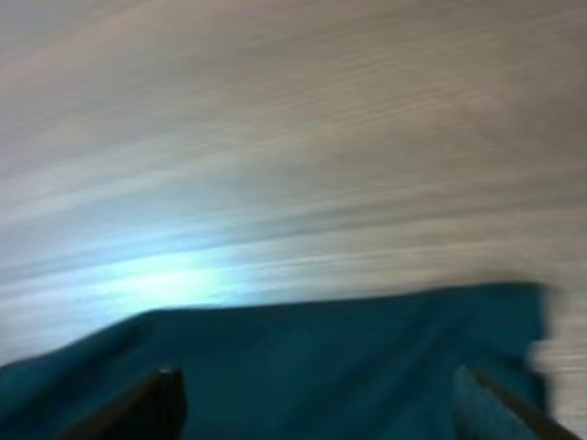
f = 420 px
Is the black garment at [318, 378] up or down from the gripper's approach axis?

down

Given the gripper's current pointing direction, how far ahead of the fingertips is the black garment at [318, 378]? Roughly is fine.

10 cm

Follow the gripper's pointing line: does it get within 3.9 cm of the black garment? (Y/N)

N

